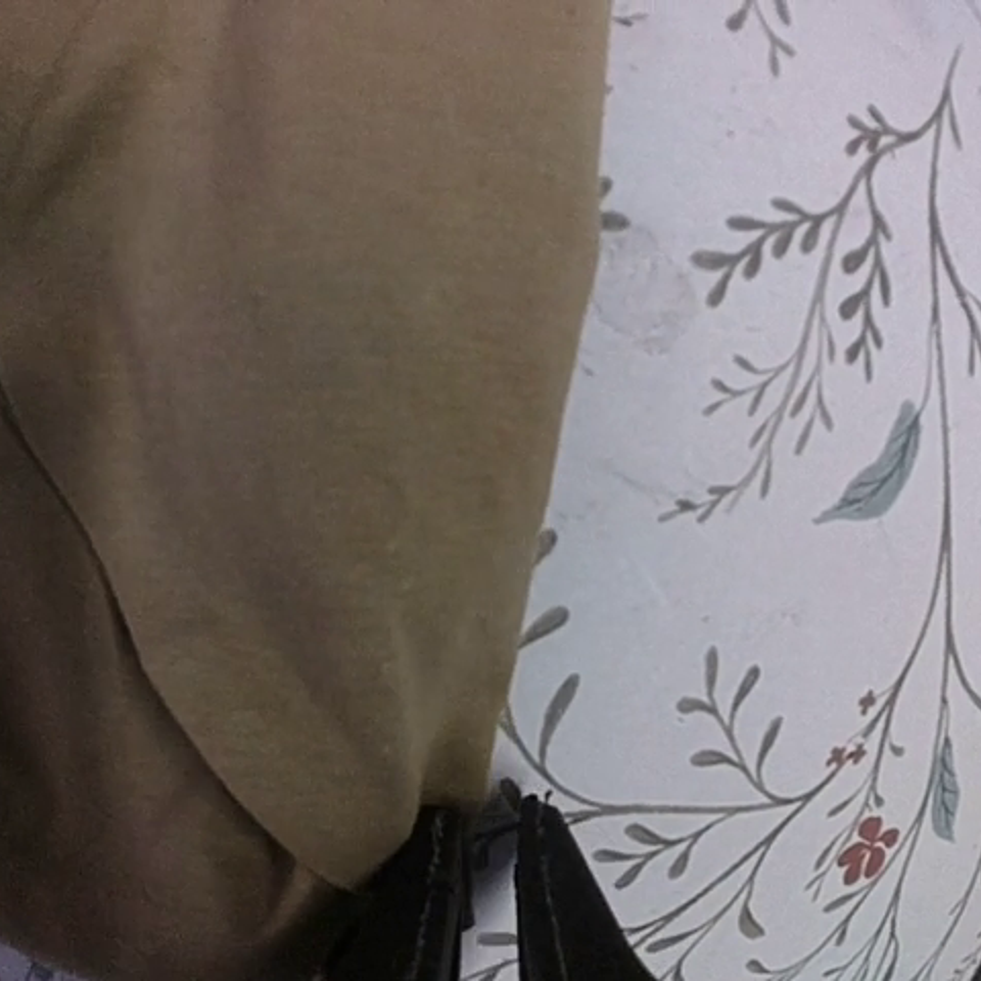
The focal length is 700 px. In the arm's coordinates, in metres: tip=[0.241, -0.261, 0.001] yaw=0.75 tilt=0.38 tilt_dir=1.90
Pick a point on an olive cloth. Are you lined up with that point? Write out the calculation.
Olive cloth: pixel (262, 254)
Going straight down, the gripper lands at: (486, 822)
Offset right in the image: about -0.027 m
Offset up in the image: about 0.080 m
Image right, in the arm's axes = (cos(yaw), sin(yaw)) = (cos(0.75), sin(0.75)) = (0.732, 0.682)
Image up, in the arm's axes = (-sin(yaw), cos(yaw)) = (-0.682, 0.732)
Move = offset right * image right + offset up * image up = -0.027 * (0.732, 0.682) + 0.080 * (-0.682, 0.732) = (-0.074, 0.040) m
New position = tip + move = (0.241, -0.261) + (-0.074, 0.040) = (0.167, -0.221) m
Length of the move = sqrt((-0.074)^2 + 0.040^2) = 0.084 m
Lined up (within 0.02 m)? 0.084 >= 0.02, so no
